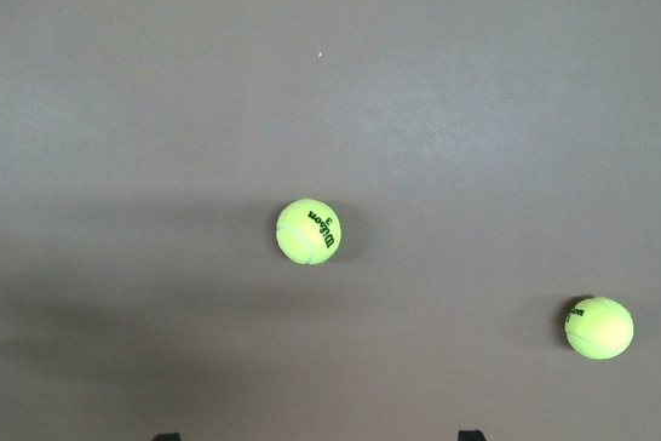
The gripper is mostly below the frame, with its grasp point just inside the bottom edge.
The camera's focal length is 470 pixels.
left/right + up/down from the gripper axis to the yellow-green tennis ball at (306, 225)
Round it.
left 3 centimeters, up 7 centimeters
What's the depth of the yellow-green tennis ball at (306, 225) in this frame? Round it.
47 centimeters
